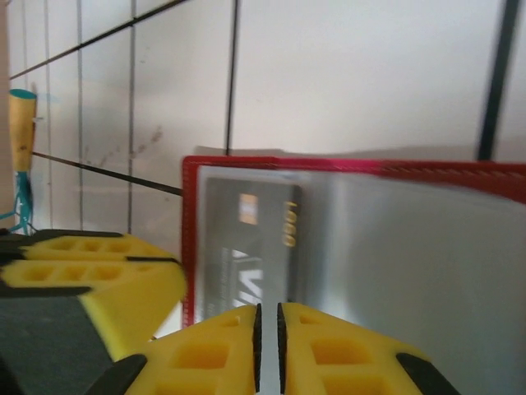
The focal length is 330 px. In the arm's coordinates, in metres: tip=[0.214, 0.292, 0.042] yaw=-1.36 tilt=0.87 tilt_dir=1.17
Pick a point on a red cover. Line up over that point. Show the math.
Red cover: at (503, 180)
Where the gripper would land: (321, 299)
Offset right in the image: about 0.051 m
Offset up in the image: about 0.038 m
Image right, in the arm's axes = (cos(yaw), sin(yaw)) = (cos(-1.36), sin(-1.36)) = (0.209, -0.978)
Image up, in the arm's axes = (-sin(yaw), cos(yaw)) = (0.978, 0.209)
Move = offset right * image right + offset up * image up = 0.051 * (0.209, -0.978) + 0.038 * (0.978, 0.209) = (0.048, -0.042) m
Target = tip + move = (0.214, 0.292) + (0.048, -0.042) = (0.262, 0.250) m
Distance to move = sqrt(0.048^2 + (-0.042)^2) = 0.064 m
Lined up before moving (within 0.02 m)? 0.064 >= 0.02, so no
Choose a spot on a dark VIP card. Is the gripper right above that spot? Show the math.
Dark VIP card: at (251, 216)
Where the gripper would land: (321, 299)
Offset right in the image: about -0.026 m
Offset up in the image: about 0.028 m
Image right, in the arm's axes = (cos(yaw), sin(yaw)) = (cos(-1.36), sin(-1.36)) = (0.209, -0.978)
Image up, in the arm's axes = (-sin(yaw), cos(yaw)) = (0.978, 0.209)
Move = offset right * image right + offset up * image up = -0.026 * (0.209, -0.978) + 0.028 * (0.978, 0.209) = (0.022, 0.031) m
Target = tip + move = (0.214, 0.292) + (0.022, 0.031) = (0.236, 0.323) m
Distance to move = sqrt(0.022^2 + 0.031^2) = 0.038 m
Lined up (within 0.02 m)? 0.038 >= 0.02, so no
